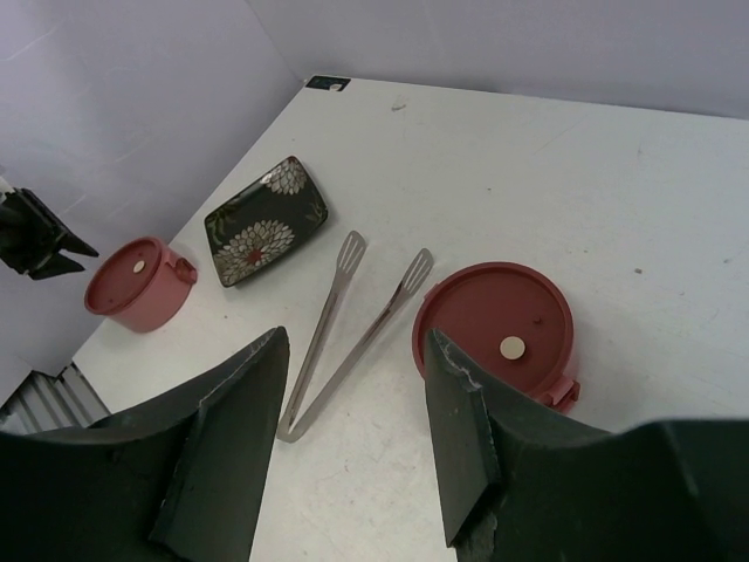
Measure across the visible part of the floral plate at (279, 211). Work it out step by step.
Real span ~ 19.7 cm
Edge pixels: (212, 256), (315, 187)
Span in the image = sqrt((315 - 212)**2 + (256 - 187)**2) = 124 px
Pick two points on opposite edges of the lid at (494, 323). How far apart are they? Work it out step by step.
Real span ~ 14.2 cm
Edge pixels: (419, 310), (572, 337)
Span in the image = sqrt((572 - 419)**2 + (337 - 310)**2) = 155 px
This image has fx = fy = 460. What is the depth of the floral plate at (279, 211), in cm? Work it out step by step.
Depth = focal length * real span / span in the image = 460 * 19.7 / 124 = 73.1 cm
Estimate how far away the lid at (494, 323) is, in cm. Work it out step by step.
Depth = focal length * real span / span in the image = 460 * 14.2 / 155 = 42.1 cm
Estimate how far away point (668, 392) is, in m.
0.392
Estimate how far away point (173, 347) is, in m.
0.684
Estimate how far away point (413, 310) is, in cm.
54.2
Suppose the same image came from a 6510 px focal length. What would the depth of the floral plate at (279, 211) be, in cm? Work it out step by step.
Depth = focal length * real span / span in the image = 6510 * 19.7 / 124 = 1034.2 cm
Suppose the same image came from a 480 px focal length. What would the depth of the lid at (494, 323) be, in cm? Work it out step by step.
Depth = focal length * real span / span in the image = 480 * 14.2 / 155 = 44.0 cm
